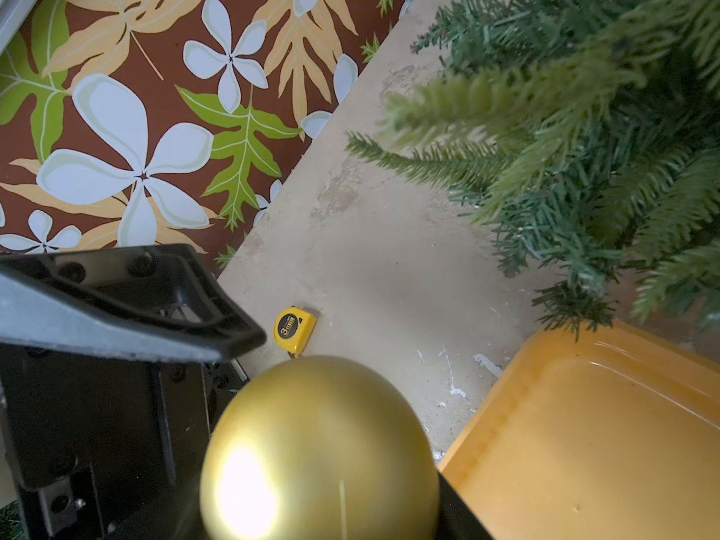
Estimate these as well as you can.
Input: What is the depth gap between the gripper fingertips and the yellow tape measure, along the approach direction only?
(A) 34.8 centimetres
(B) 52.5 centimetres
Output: A
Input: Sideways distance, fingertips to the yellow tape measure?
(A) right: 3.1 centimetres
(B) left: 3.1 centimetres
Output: B
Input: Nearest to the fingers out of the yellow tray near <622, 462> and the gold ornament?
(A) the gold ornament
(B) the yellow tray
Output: A
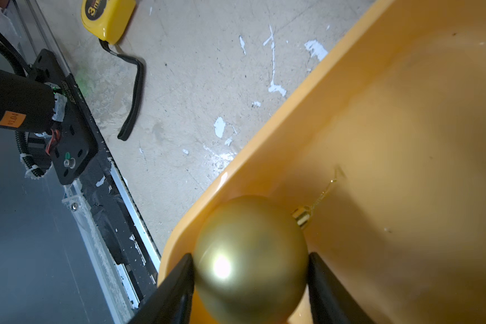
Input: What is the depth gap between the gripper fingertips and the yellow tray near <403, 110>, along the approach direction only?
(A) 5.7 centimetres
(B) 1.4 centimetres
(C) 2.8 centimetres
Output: A
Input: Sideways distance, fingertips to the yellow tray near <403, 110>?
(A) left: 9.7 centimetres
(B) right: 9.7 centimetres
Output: B
